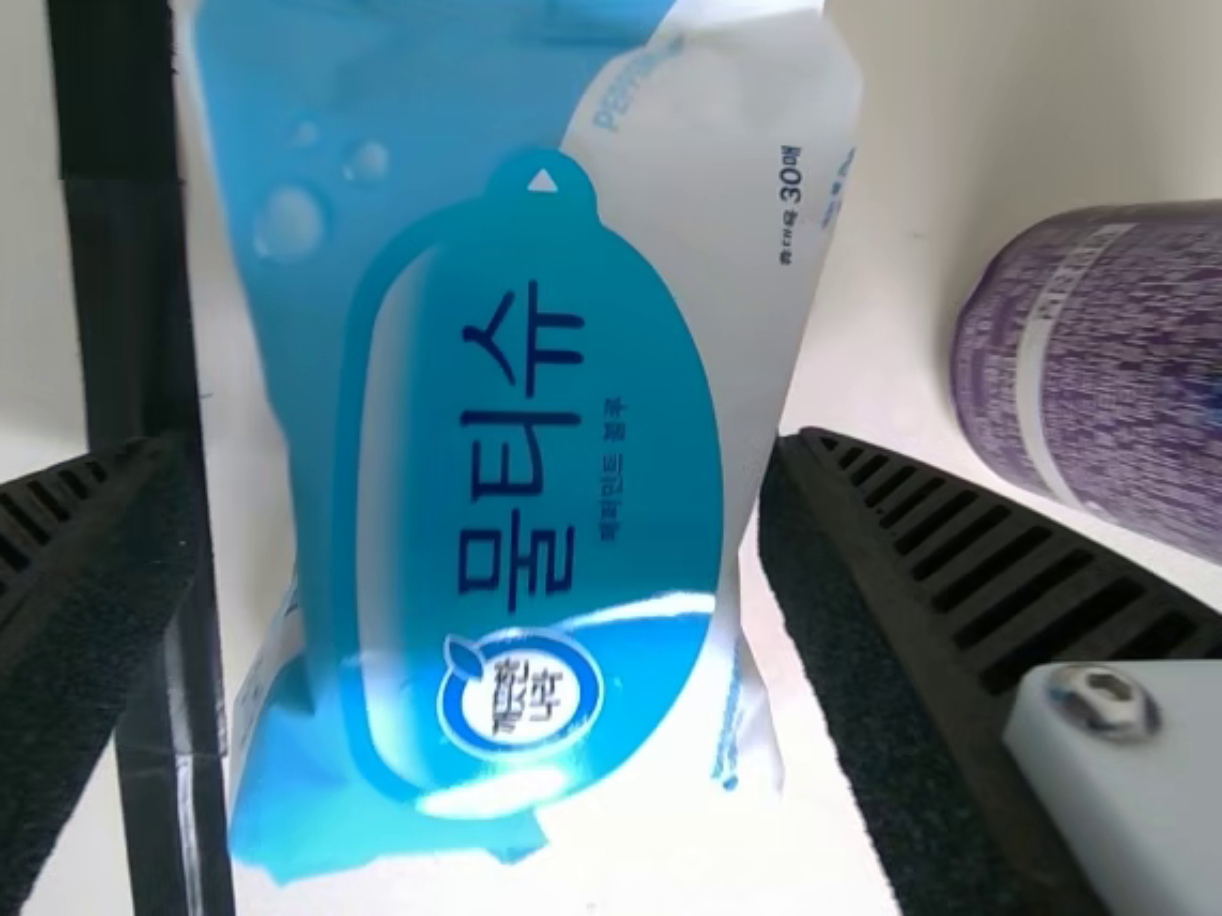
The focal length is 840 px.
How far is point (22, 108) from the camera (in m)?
0.13
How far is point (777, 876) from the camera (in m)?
0.18
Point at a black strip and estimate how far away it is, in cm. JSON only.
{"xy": [120, 296], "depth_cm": 14.0}
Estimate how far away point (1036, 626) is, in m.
0.07
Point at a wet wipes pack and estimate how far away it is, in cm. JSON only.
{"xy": [527, 382], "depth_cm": 9.9}
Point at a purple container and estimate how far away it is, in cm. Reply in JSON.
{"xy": [1116, 371], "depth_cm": 12.4}
